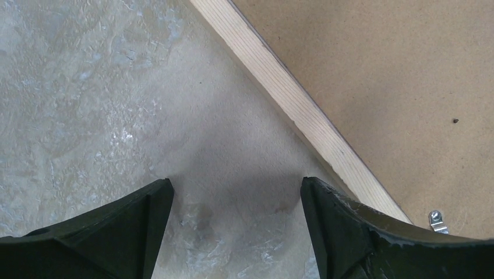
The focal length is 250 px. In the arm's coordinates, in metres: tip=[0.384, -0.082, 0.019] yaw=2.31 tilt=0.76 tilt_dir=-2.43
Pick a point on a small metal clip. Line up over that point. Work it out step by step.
Small metal clip: at (438, 221)
Where the gripper would land: (237, 182)
Offset right in the image ~ 0.131 m
Offset up in the image ~ -0.026 m
Image right, in the arm's axes = (cos(yaw), sin(yaw)) = (cos(2.31), sin(2.31)) = (-0.674, 0.739)
Image up, in the arm's axes = (-sin(yaw), cos(yaw)) = (-0.739, -0.674)
Move = offset right * image right + offset up * image up = 0.131 * (-0.674, 0.739) + (-0.026) * (-0.739, -0.674) = (-0.069, 0.114) m
Target = tip + move = (0.384, -0.082) + (-0.069, 0.114) = (0.315, 0.032) m
Length of the move = sqrt((-0.069)**2 + 0.114**2) = 0.133 m
Lined up to begin with (within 0.02 m)? 0.133 >= 0.02, so no
